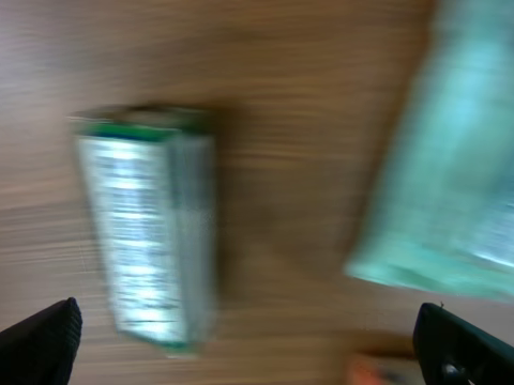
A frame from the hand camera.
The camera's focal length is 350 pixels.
claw tip to the green packet at <472, 231> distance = 11.7 centimeters
